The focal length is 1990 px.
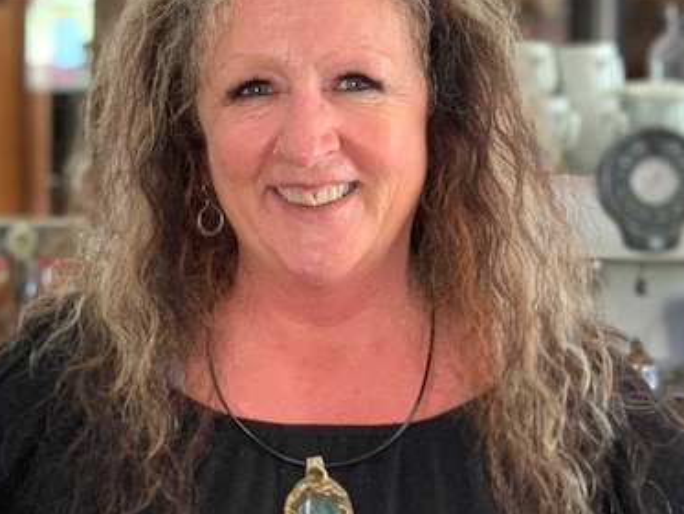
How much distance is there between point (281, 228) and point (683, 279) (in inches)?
76.3

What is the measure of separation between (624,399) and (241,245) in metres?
0.34

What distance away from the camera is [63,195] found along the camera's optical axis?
670cm

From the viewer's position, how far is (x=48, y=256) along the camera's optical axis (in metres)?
3.45

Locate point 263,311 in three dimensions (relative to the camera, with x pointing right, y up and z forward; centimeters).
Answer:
(-6, -4, 162)

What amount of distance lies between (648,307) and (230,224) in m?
1.81

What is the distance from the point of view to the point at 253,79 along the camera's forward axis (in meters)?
1.54

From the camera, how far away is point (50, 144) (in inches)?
279

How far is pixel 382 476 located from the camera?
1.53 m

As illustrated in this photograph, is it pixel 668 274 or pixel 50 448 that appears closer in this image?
pixel 50 448

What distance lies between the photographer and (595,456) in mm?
1588

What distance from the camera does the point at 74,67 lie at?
7008 mm

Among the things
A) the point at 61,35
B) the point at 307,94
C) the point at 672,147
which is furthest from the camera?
the point at 61,35

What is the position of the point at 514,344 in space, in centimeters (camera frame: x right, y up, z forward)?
(14, -7, 161)

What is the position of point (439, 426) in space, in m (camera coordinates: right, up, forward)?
(0.08, -0.13, 1.56)

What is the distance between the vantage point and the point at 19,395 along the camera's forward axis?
5.24 ft

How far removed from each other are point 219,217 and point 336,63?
8.3 inches

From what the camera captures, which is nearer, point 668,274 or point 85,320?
point 85,320

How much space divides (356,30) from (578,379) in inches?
13.4

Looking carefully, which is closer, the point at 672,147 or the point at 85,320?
the point at 85,320

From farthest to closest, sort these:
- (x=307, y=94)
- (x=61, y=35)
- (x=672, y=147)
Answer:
(x=61, y=35) > (x=672, y=147) > (x=307, y=94)

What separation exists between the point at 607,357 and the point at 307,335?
26 centimetres

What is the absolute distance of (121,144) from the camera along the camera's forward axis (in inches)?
66.3
